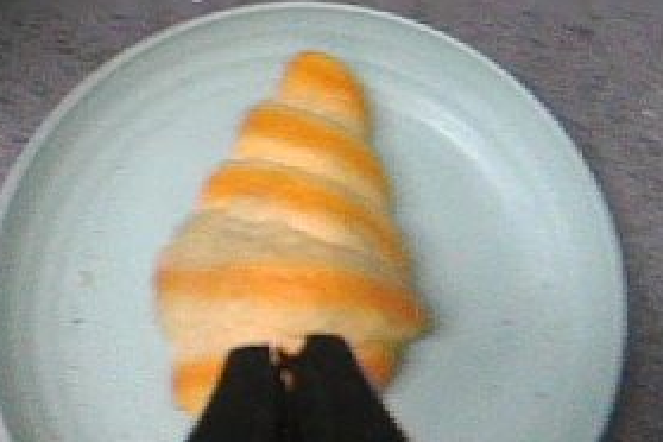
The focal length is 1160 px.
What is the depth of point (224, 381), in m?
0.102
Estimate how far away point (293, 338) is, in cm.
33.2
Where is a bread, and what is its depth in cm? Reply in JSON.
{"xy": [283, 255], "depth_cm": 33.9}
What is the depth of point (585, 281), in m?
0.378
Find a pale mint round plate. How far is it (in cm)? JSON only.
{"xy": [502, 393], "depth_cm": 37.2}
